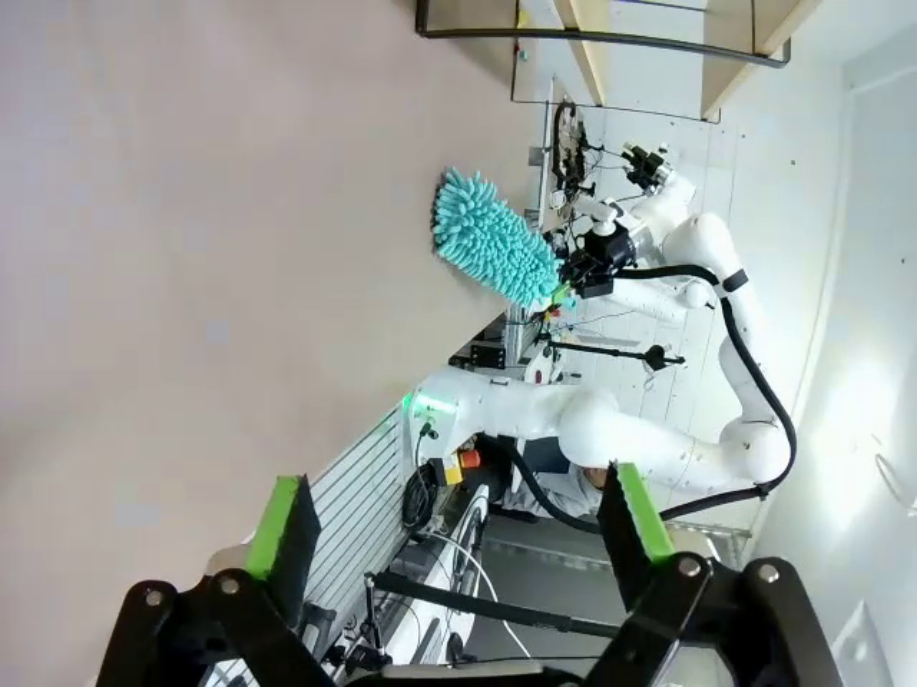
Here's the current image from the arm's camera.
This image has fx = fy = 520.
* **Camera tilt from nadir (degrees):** 73 deg
